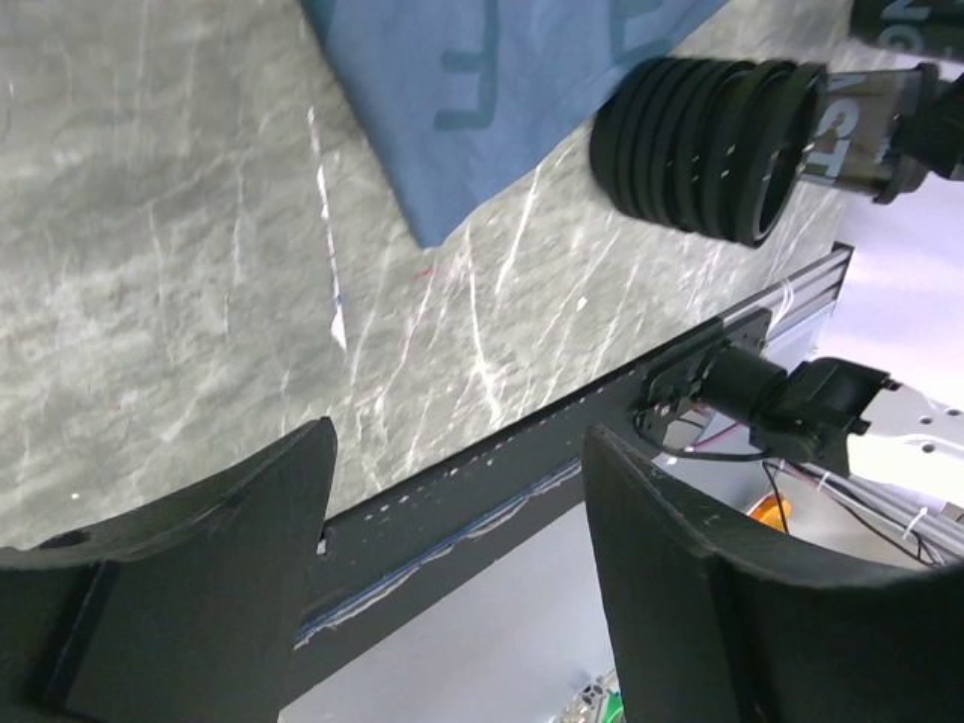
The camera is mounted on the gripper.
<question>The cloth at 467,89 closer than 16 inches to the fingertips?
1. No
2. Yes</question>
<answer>2. Yes</answer>
